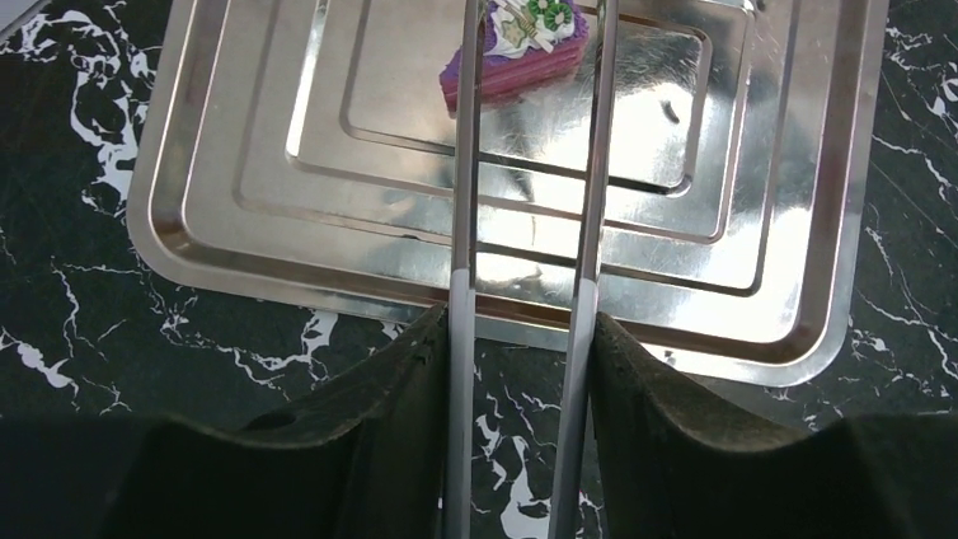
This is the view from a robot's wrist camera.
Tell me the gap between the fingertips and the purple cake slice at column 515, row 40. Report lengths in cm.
Estimated at 14.5 cm.
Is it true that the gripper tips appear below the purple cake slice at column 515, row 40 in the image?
Yes.
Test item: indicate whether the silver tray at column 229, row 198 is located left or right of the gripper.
Going by the photo, left.
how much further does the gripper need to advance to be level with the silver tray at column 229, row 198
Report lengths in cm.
About 10.8 cm, forward only.
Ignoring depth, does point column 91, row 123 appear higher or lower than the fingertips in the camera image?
Point column 91, row 123 is higher in the camera image.
